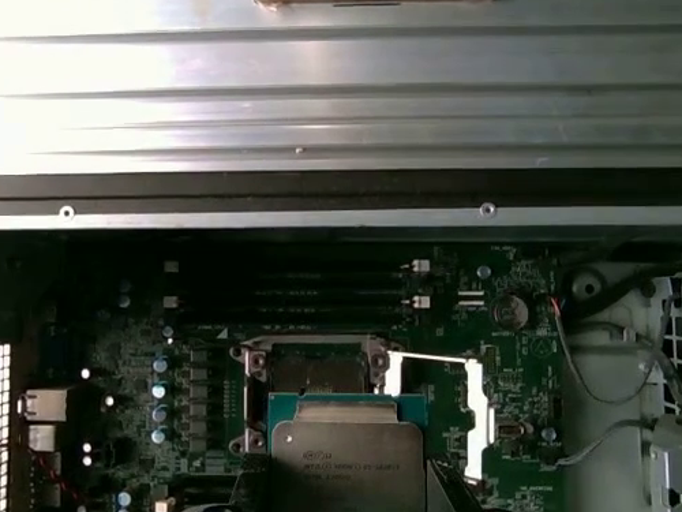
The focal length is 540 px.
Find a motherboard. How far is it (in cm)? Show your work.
Position in the image: (187, 332)
Edges: (47, 380), (560, 391)
Apparent size = sqrt((560 - 47)^2 + (391 - 380)^2) = 513 px
Actual size: about 30.0 cm
Distance from the camera = focal length * actual size / apparent size = 540 * 30.0 / 513 = 31.6 cm
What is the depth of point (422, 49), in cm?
35.2
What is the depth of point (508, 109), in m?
0.347
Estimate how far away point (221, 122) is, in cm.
35.2
